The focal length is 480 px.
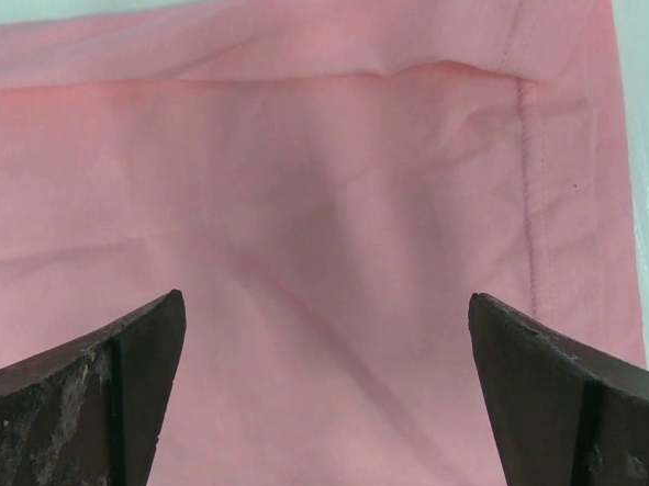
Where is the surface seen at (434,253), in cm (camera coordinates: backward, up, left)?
(-17.0, -0.4, -4.0)

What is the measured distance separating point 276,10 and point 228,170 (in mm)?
58

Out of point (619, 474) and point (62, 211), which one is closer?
point (619, 474)

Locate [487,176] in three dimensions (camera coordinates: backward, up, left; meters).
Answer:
(-0.165, 0.023, -0.057)

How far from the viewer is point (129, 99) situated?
0.175m

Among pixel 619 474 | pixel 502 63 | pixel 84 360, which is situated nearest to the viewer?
pixel 619 474

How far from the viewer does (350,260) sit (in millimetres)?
174

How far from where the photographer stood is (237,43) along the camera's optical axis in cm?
16.8

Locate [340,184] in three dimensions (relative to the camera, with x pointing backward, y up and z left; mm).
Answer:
(-171, 21, -6)

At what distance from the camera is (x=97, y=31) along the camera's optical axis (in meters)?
0.173

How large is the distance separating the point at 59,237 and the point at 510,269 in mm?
170

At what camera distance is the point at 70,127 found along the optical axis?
17.9 cm

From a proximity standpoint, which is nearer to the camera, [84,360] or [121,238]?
[84,360]

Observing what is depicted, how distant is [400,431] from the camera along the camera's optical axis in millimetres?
181

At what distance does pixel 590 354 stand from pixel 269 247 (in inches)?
4.44

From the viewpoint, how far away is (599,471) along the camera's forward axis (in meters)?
0.076

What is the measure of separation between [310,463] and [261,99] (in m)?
0.140

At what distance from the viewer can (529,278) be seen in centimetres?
16.8

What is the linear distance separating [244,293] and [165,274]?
0.031 metres

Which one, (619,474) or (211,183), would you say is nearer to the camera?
(619,474)

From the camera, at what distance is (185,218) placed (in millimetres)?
179

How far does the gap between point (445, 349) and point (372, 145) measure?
3.12 inches

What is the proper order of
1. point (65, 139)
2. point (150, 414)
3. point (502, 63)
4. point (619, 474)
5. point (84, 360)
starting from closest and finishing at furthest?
point (619, 474) < point (84, 360) < point (150, 414) < point (502, 63) < point (65, 139)
